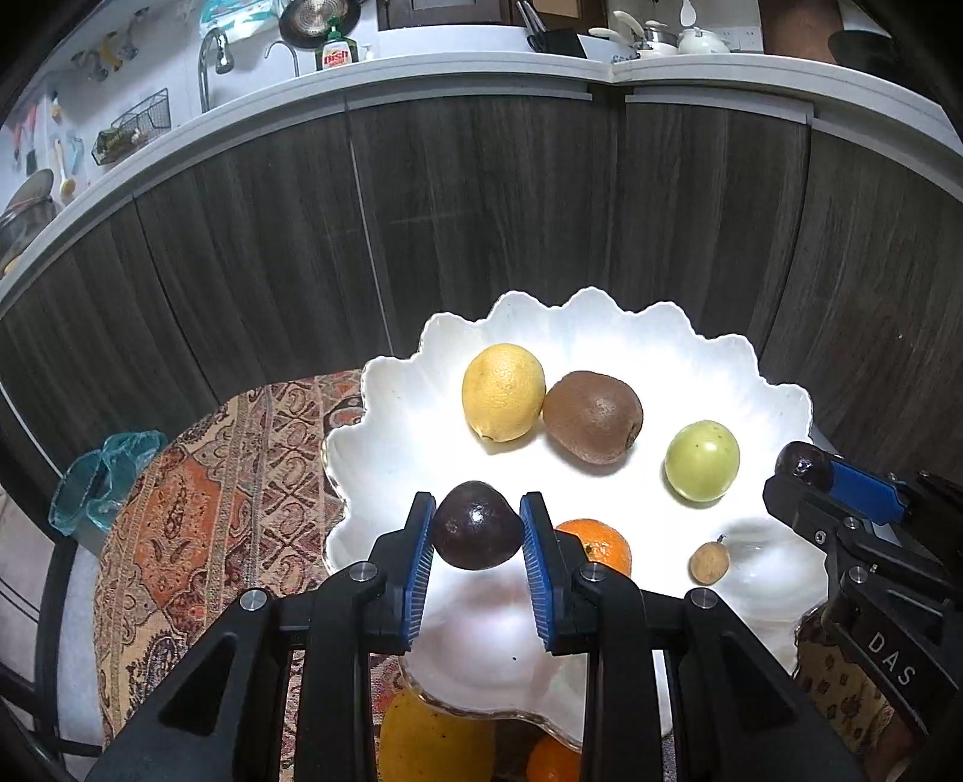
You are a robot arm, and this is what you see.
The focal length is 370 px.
With the lemon as the goal, is the required motion of the green fruit @ [703, 461] to the left or to the right in the image?
Answer: left
Pretend the robot grabs the green fruit @ [703, 461] and brings it to the dark purple fruit @ [477, 524]. Does the gripper carry it left or right in the frame?
Answer: left
For reaching the cloth @ [211, 512], does the lemon go up or down in the picture?
Answer: down
is the dark purple fruit @ [477, 524] farther from the camera than the kiwi or closer? one word please
Answer: closer
Toward the white scalloped bowl @ [603, 317]: does the green fruit @ [703, 461] go closer to the camera or farther from the camera?
Answer: farther
Which vertical direction in the image is the white scalloped bowl @ [603, 317] from the dark purple fruit @ [477, 524]? Answer up or down.
Answer: up
Thinking about the dark purple fruit @ [477, 524], would the cloth @ [211, 512] need to go farther away from the camera or closer to the camera to end up in the same spot?
Answer: closer
Seen in the photo, is the dark purple fruit @ [477, 524] positioned left or right of the cloth @ [211, 512]?
Answer: right
